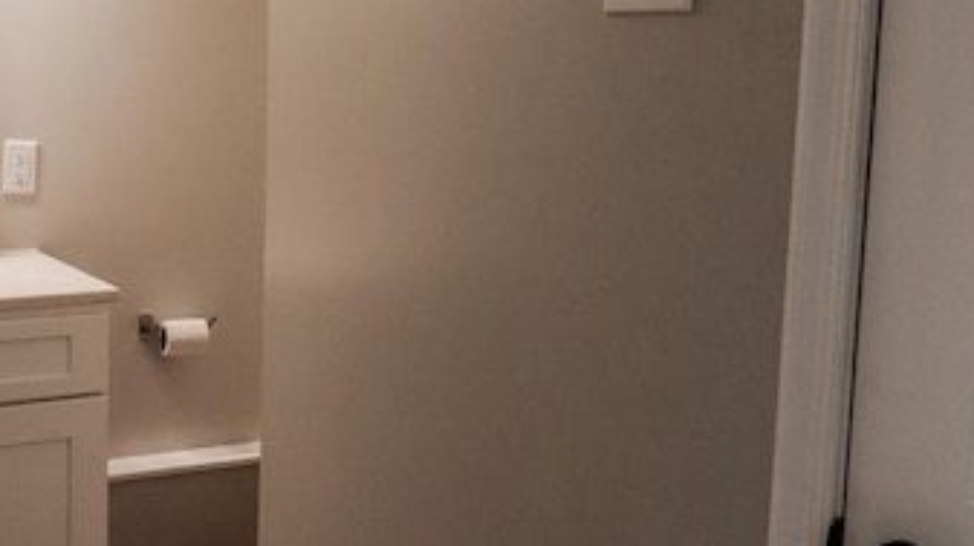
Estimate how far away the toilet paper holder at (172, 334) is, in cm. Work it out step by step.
Endpoints: (137, 332), (213, 335)
Actual size ≈ 18.9 cm
Apparent size = √((213 - 137)² + (335 - 332)²) = 76 px
Focal length ≈ 1250 px
Depth = focal length × actual size / apparent size = 1250 × 18.9 / 76 = 310.9 cm
